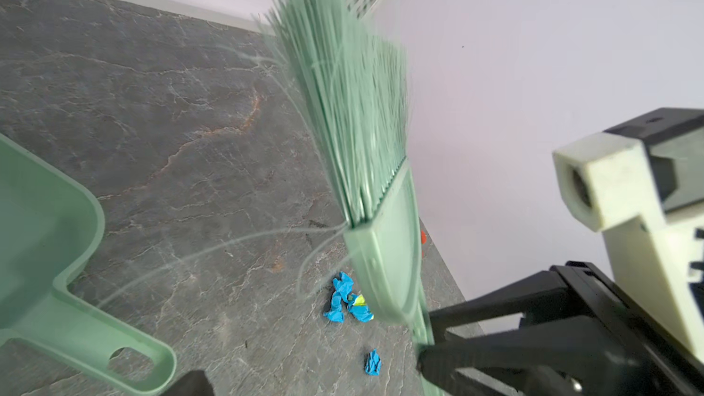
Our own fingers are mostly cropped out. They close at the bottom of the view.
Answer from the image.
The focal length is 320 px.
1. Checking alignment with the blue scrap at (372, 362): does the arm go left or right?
From what I can see, right.
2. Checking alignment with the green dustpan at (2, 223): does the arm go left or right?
From what I can see, left.
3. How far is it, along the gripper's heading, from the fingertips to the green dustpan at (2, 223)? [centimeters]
Roughly 11.5 cm ahead of the tips.
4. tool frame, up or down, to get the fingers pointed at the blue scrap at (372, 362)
The gripper should go down.
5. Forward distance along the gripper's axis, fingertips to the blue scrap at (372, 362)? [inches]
6.9 in in the pointing direction.
